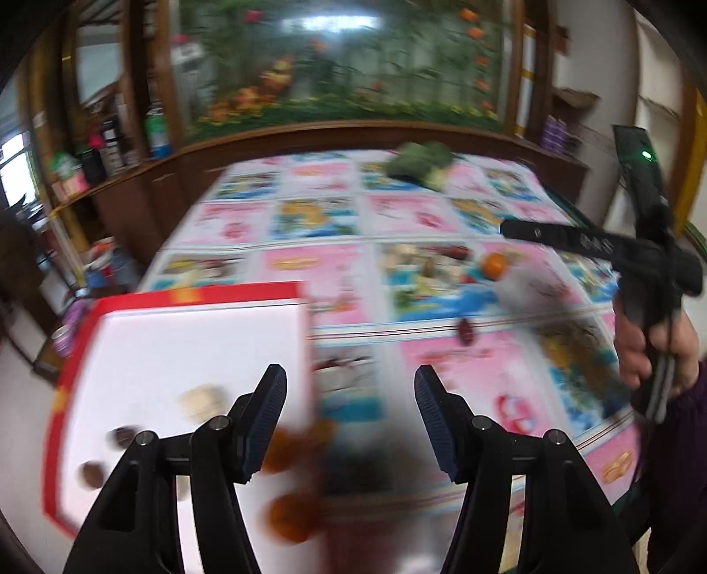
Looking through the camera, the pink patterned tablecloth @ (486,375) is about 21 centimeters away.
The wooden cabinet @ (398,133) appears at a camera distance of 113 centimeters.
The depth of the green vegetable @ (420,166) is 45 centimeters.
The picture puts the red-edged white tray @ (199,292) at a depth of 24 centimeters.
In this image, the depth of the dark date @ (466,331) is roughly 25 centimeters.
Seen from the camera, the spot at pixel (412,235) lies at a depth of 36 centimeters.
